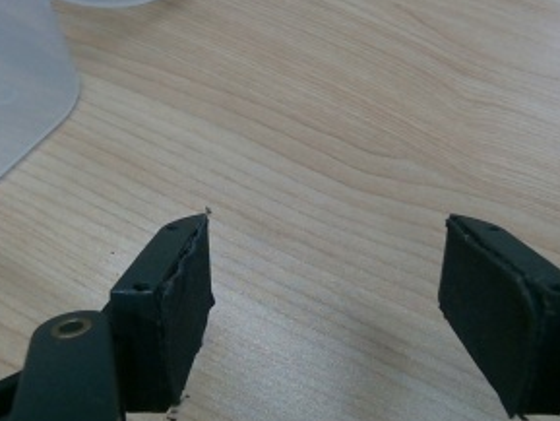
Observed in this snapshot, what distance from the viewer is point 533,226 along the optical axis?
150 mm

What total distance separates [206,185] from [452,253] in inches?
3.43

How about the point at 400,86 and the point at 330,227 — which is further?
the point at 400,86

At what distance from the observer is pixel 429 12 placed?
21.3 centimetres

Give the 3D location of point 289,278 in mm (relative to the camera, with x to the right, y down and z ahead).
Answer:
(3, 21, 133)

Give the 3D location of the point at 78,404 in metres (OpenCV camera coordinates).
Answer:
(-0.024, 0.023, 0.051)

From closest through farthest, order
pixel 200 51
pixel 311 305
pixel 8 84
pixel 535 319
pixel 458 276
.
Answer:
pixel 535 319, pixel 458 276, pixel 311 305, pixel 8 84, pixel 200 51

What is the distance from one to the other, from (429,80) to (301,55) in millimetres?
58

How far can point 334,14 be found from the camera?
0.674 feet

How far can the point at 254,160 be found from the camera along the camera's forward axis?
0.156 metres

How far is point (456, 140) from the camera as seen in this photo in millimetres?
168

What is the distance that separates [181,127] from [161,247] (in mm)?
90

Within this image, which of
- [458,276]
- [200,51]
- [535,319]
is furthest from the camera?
[200,51]

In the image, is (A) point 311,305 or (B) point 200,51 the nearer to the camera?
(A) point 311,305

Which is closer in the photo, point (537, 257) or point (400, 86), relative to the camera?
point (537, 257)

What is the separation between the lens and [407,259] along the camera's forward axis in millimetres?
139

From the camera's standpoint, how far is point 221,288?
13.0 centimetres

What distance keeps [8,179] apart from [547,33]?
25.1 cm

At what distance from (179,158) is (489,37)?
0.163 metres

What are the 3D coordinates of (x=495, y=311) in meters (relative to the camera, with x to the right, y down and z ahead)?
(0.040, 0.019, 0.076)

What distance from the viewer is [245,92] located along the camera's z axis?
0.570 feet

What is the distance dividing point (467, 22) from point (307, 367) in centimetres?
18.9

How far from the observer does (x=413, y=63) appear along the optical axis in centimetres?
19.1
